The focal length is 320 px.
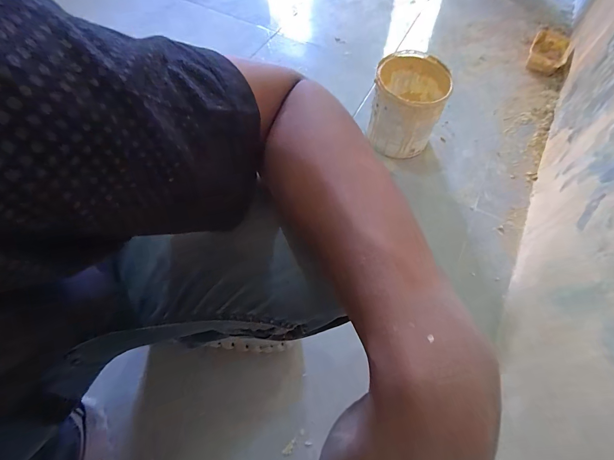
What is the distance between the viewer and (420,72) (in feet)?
2.645

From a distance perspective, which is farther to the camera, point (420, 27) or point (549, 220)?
point (420, 27)

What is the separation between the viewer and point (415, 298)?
136 millimetres

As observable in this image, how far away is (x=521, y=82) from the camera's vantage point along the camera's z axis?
1005 millimetres

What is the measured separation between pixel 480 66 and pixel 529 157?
0.412 meters

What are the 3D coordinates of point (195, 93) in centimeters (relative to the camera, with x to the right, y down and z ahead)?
(-5.8, -7.2, 17.1)

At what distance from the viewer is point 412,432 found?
0.120 meters

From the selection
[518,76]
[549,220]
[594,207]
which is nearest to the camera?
[594,207]

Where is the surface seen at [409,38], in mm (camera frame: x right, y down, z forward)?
(380, -708, 1143)

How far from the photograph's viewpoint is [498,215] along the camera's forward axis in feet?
2.531

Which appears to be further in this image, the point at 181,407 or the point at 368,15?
the point at 368,15

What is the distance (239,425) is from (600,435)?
1.624 ft

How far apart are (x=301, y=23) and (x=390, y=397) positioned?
1.359m

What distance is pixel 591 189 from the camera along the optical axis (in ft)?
1.839

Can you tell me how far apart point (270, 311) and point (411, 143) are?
687mm

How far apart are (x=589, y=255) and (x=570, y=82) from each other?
740 millimetres

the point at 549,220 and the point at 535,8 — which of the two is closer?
the point at 549,220

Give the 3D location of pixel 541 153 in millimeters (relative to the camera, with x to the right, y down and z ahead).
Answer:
(667, -218, 862)

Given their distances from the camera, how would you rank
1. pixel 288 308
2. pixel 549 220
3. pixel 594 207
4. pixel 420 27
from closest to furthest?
pixel 288 308, pixel 594 207, pixel 549 220, pixel 420 27

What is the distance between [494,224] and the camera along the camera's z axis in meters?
0.758

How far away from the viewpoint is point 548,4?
1.252 meters

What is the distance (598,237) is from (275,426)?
1.989 feet

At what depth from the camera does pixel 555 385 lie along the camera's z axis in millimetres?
428
